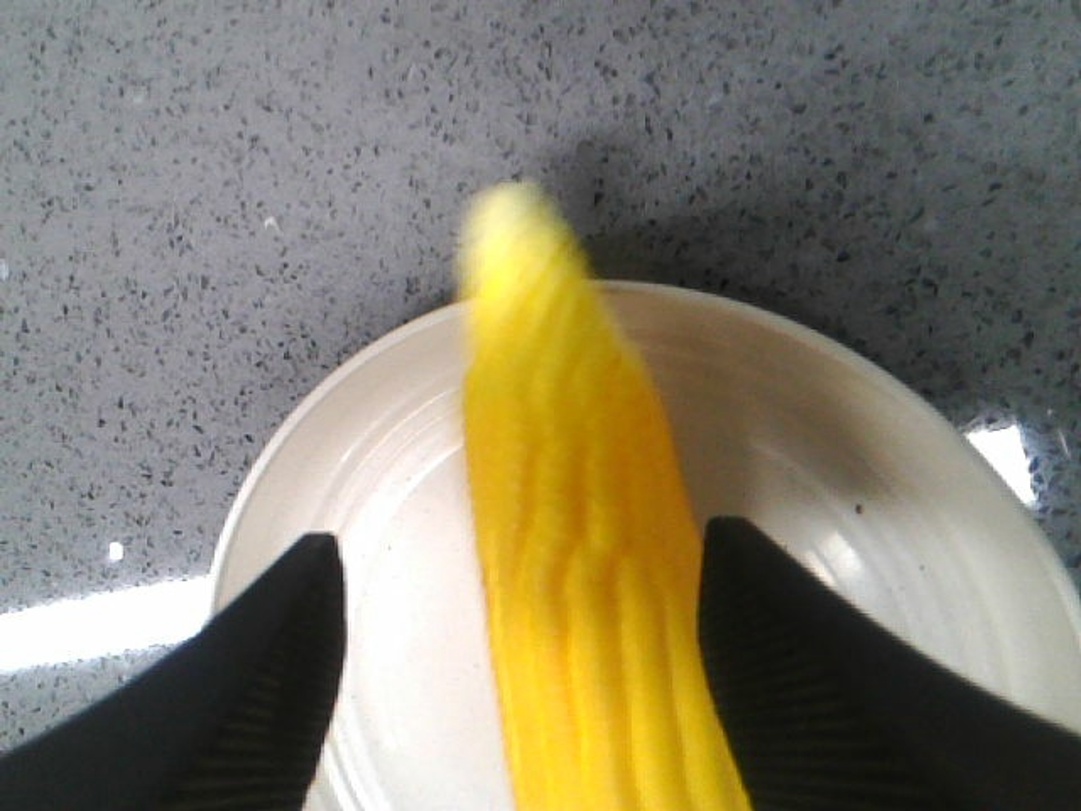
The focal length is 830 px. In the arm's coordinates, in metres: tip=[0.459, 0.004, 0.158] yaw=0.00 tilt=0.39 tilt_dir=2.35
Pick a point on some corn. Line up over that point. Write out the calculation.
Corn: pixel (586, 536)
Going straight down, the gripper lands at: (571, 512)
Error right in the picture ≈ 0.003 m
Error up in the picture ≈ -0.004 m
Picture right, in the arm's axes = (cos(yaw), sin(yaw)) = (cos(0.00), sin(0.00)) = (1.000, 0.000)
Picture up, in the arm's axes = (-sin(yaw), cos(yaw)) = (0.000, 1.000)
Move = error right × picture right + error up × picture up = 0.003 × (1.000, 0.000) + (-0.004) × (0.000, 1.000) = (0.003, -0.004) m
Target = tip + move = (0.459, 0.004) + (0.003, -0.004) = (0.462, 0.000) m
Distance to move = √(0.003² + (-0.004)²) = 0.005 m
Lined up already (within 0.02 m)? 0.005 < 0.02, so yes
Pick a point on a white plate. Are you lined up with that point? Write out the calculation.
White plate: pixel (801, 440)
Going straight down, the gripper lands at: (571, 512)
Error right in the picture ≈ 0.042 m
Error up in the picture ≈ 0.008 m
Picture right, in the arm's axes = (cos(yaw), sin(yaw)) = (cos(0.00), sin(0.00)) = (1.000, 0.000)
Picture up, in the arm's axes = (-sin(yaw), cos(yaw)) = (0.000, 1.000)
Move = error right × picture right + error up × picture up = 0.042 × (1.000, 0.000) + 0.008 × (0.000, 1.000) = (0.042, 0.008) m
Target = tip + move = (0.459, 0.004) + (0.042, 0.008) = (0.501, 0.012) m
Distance to move = √(0.042² + 0.008²) = 0.043 m
Lined up (within 0.02 m)? 0.043 ≥ 0.02, so no
